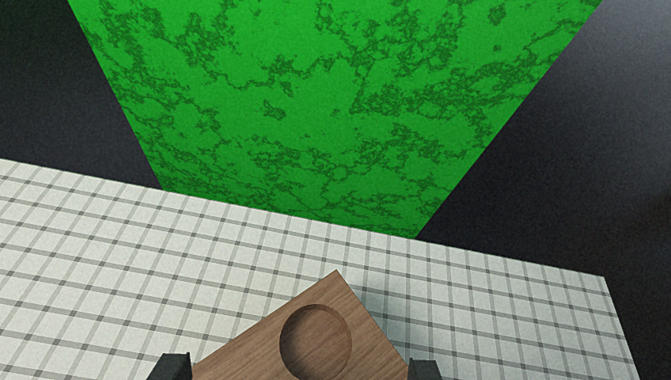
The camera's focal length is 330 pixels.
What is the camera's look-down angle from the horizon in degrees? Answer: 55
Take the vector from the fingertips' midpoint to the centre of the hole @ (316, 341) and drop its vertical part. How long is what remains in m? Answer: 0.027
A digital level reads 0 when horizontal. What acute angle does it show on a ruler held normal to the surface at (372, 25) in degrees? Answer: 0
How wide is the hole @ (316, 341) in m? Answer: 0.046
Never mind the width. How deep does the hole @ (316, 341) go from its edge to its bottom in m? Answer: 0.014
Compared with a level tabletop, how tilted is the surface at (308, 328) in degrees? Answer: 0
